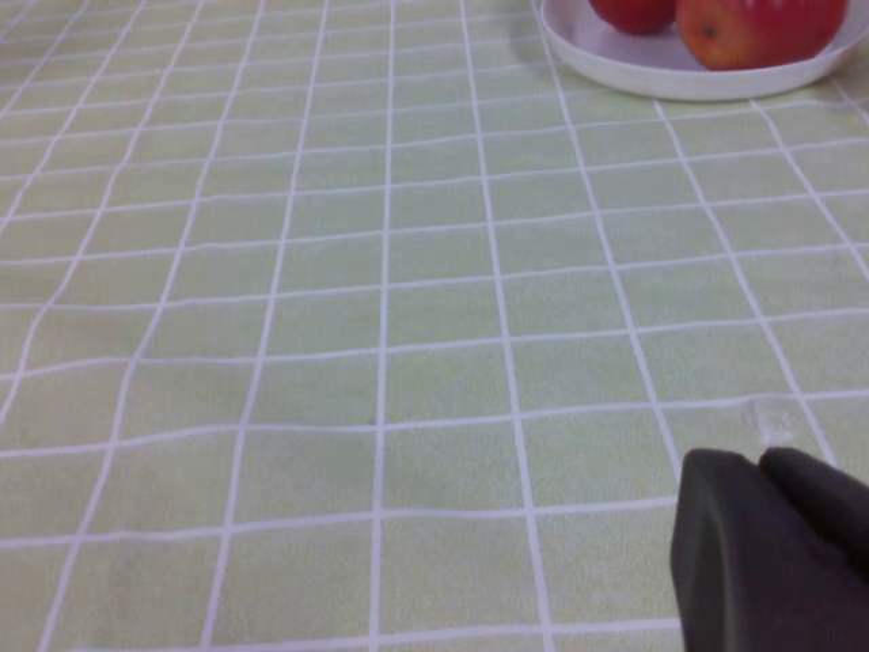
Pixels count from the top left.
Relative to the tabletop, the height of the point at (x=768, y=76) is 1.6 cm.
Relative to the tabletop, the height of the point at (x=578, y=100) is 0.0 cm.
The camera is 21.4 cm above the tabletop.
